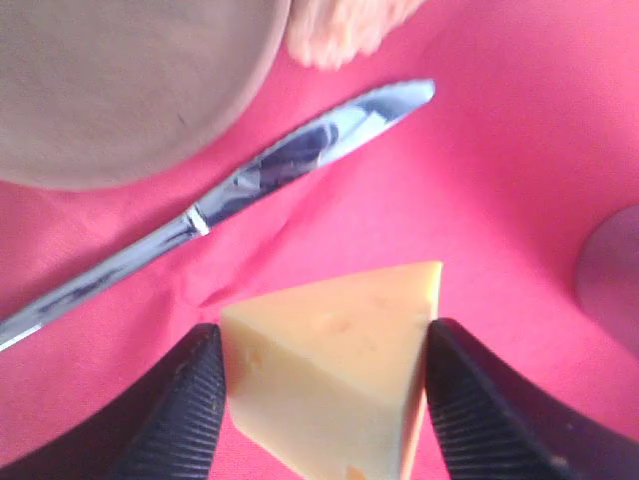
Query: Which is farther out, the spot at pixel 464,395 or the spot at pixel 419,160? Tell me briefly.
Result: The spot at pixel 419,160 is further.
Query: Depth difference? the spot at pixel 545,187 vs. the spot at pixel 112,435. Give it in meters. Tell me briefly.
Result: Around 0.128 m, I think.
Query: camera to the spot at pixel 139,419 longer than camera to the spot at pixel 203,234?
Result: no
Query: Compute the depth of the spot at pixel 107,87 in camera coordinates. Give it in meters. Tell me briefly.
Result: The spot at pixel 107,87 sits about 0.174 m away.
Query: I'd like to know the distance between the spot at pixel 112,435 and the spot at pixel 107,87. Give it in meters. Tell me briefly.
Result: roughly 0.136 m
